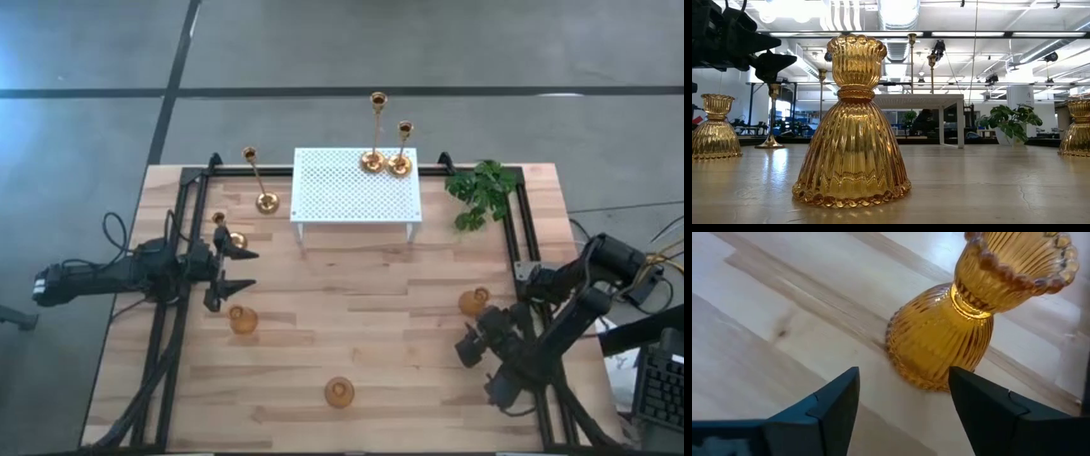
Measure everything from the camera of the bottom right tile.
What distance lies between the squat candle stick holder seen at (970, 313) and the tips of the gripper? No need to be exact. Spell it out. five centimetres
